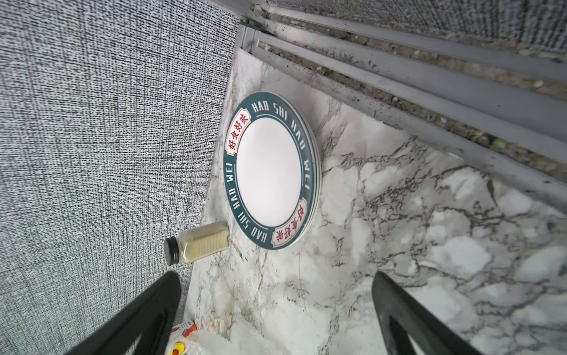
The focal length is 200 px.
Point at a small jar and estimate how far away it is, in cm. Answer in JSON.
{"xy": [199, 242], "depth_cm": 34.6}
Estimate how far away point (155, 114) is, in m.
0.35
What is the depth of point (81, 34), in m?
0.26
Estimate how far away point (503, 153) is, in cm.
12.6
